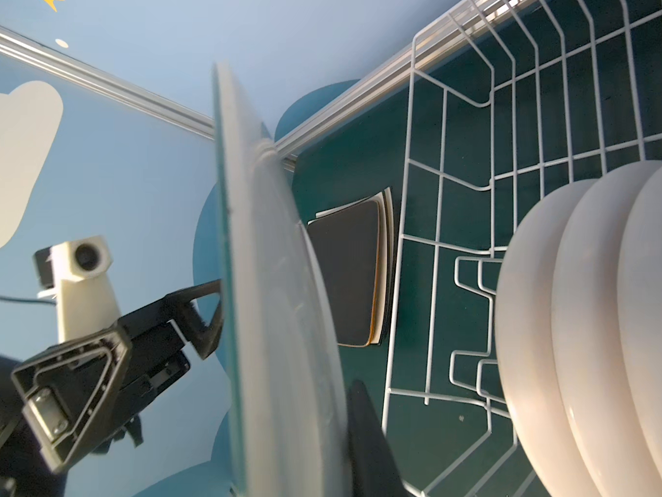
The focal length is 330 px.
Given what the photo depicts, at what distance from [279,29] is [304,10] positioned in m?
0.057

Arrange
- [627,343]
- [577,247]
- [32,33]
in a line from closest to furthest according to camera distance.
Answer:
1. [627,343]
2. [577,247]
3. [32,33]

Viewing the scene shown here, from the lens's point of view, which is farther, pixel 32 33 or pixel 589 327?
pixel 32 33

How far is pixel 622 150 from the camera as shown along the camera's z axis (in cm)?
29.0

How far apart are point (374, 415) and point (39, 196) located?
2.541 feet

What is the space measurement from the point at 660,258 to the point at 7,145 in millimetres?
872

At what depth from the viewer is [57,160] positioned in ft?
2.003

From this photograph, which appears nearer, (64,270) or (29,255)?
(64,270)

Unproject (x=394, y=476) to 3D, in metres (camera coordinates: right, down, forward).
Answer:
(0.012, 0.040, 0.067)

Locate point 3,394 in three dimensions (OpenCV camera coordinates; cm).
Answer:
(-25.0, 10.3, 25.3)

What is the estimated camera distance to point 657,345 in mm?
140

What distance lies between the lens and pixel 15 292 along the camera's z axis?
57.4cm

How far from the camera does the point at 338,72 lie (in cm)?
55.9

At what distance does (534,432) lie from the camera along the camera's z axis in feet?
0.577

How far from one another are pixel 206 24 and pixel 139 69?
229 millimetres

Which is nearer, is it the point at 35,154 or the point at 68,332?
the point at 68,332

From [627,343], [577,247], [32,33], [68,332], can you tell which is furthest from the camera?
[32,33]

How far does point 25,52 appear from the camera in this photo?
56.8 cm

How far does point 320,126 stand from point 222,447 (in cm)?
70.2

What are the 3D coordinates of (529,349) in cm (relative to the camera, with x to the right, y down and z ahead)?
(10.0, 4.7, 17.5)

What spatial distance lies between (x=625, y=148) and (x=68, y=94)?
34.94 inches

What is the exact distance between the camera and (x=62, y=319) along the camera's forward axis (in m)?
0.237

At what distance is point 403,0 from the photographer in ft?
1.352
